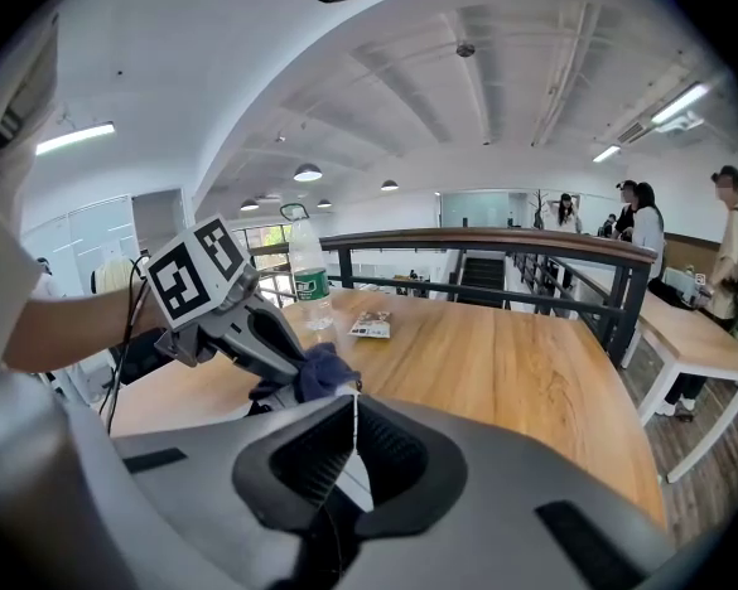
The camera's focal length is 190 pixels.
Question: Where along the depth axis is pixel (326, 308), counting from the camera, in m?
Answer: 0.504 m.

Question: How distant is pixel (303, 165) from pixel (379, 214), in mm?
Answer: 3649 mm.

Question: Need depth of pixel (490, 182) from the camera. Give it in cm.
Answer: 431.8 cm.

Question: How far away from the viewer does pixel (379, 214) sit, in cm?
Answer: 608.2 cm.

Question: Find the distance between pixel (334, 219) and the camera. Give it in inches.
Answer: 266.6 in.

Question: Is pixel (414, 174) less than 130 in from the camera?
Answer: No.

